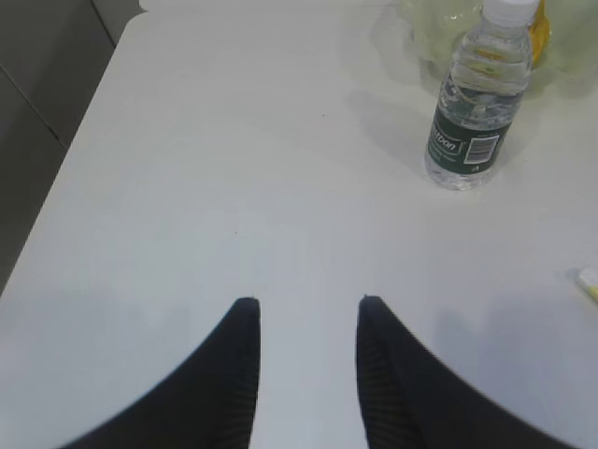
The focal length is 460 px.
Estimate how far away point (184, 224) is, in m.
0.41
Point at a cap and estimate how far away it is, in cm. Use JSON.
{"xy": [505, 13], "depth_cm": 27.9}
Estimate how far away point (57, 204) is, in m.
0.44
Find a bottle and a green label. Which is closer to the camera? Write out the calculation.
Bottle: pixel (487, 81), depth ≈ 31.6 cm
Green label: pixel (462, 150), depth ≈ 36.4 cm
Comparison: 31.6 < 36.4
Closer to the camera: bottle
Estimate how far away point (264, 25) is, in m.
0.57
